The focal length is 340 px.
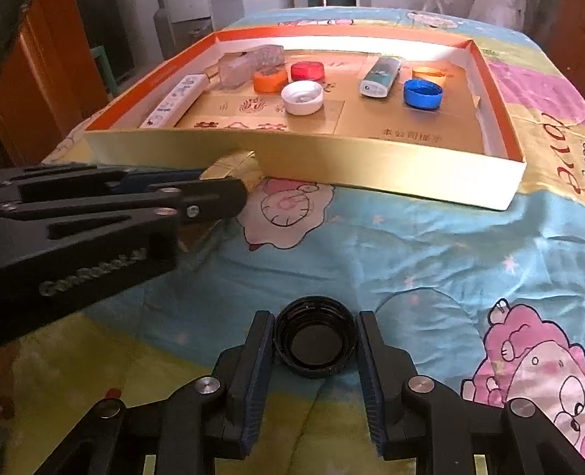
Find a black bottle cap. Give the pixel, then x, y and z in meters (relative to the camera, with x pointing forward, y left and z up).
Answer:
[315, 342], at (0.124, -0.008, -0.040)

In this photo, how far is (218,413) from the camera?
0.074 metres

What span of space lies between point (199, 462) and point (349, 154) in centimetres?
15.0

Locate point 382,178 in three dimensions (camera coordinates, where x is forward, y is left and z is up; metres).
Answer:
(0.172, -0.047, 0.031)

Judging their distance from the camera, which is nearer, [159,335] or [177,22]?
[159,335]

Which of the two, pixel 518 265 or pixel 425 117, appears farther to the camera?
pixel 425 117

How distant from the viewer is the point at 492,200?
155 mm

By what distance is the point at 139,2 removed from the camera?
6.650 feet

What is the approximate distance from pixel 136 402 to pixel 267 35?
1.229 feet

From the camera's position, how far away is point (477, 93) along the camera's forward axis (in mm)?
234

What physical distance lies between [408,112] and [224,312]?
7.35 inches

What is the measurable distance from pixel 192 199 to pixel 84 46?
0.316m

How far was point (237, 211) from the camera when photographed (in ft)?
0.528

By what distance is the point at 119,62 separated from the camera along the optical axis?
2.249 m

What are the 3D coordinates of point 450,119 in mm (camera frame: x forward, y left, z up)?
(216, -114, 86)

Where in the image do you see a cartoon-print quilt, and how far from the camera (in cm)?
(432, 253), 14.8 cm

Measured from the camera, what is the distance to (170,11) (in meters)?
1.611

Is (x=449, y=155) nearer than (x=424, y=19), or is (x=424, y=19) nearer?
(x=449, y=155)

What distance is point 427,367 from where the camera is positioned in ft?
0.374
